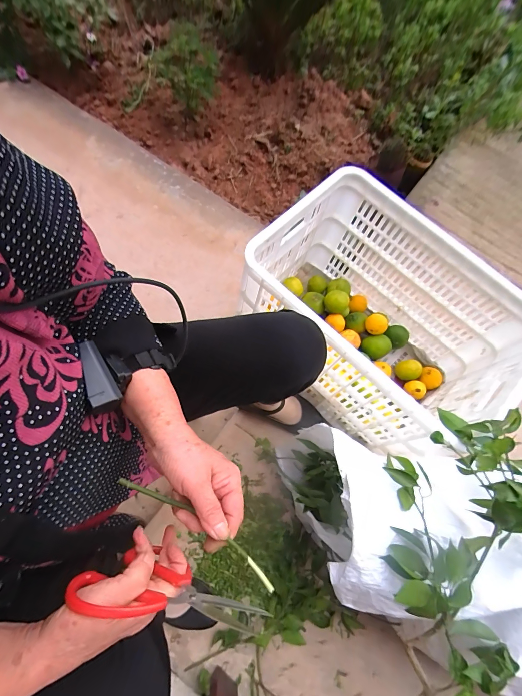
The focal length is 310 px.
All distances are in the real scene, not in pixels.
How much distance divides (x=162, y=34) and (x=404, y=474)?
2008mm

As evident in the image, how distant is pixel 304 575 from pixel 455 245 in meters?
0.788

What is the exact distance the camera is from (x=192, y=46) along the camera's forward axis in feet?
4.227

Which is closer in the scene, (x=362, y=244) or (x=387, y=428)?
(x=387, y=428)

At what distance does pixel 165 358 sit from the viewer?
0.355 metres

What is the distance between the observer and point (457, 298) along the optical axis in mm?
750

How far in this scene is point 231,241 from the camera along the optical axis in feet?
3.596

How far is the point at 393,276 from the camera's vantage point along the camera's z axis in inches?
32.58

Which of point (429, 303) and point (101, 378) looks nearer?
point (101, 378)

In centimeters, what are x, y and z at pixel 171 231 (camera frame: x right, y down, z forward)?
(-31.7, -37.9, 111.3)

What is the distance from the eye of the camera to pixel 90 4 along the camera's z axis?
4.309 ft

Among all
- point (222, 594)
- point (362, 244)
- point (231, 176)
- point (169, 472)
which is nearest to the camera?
point (169, 472)

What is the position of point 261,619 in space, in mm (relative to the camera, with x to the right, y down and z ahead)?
(-1, 593, 589)

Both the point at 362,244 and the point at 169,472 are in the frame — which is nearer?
the point at 169,472

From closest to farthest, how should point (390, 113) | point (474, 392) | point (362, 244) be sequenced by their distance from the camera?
1. point (474, 392)
2. point (362, 244)
3. point (390, 113)

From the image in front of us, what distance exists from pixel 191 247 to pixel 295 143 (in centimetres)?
59.0

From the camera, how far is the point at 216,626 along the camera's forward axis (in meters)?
0.567

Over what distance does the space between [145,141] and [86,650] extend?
156.7 centimetres

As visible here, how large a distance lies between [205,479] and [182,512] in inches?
1.76

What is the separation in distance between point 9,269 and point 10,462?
13.8cm

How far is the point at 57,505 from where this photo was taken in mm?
261

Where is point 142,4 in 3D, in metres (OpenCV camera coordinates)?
(-0.561, -1.533, 1.628)

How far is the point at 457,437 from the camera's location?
20.60 inches
